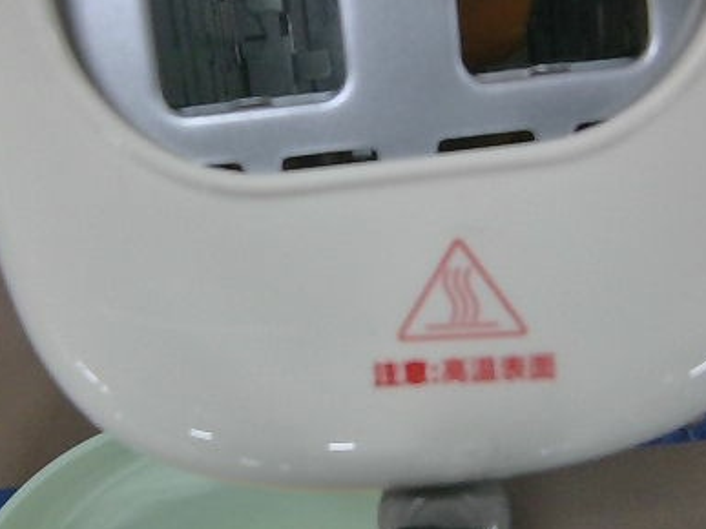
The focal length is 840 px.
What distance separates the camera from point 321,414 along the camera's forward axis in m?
0.121

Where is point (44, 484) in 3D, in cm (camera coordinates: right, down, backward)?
(-9.7, 6.9, -26.7)

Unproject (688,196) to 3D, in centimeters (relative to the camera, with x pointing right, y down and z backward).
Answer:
(4.6, -0.9, -11.5)

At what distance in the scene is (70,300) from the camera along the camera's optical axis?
12.1 centimetres

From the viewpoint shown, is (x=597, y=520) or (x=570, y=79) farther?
(x=597, y=520)

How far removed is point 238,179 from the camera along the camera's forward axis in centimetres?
11.8

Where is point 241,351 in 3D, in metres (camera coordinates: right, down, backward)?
(-0.016, 0.012, -0.120)

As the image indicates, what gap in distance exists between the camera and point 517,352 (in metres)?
0.118

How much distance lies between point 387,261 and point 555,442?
0.036 m

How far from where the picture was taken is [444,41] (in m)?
0.116

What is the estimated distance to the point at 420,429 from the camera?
0.395ft

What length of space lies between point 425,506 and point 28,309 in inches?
2.83

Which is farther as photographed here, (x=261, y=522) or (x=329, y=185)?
(x=261, y=522)

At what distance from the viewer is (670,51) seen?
0.114 meters

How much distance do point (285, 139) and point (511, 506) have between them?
0.206 metres

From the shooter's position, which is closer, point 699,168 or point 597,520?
point 699,168

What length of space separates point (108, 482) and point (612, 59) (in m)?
0.221

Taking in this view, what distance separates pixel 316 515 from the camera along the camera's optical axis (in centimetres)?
28.3

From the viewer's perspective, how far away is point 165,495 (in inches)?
11.13

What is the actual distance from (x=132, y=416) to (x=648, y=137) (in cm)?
8.3

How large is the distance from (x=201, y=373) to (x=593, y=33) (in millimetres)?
77
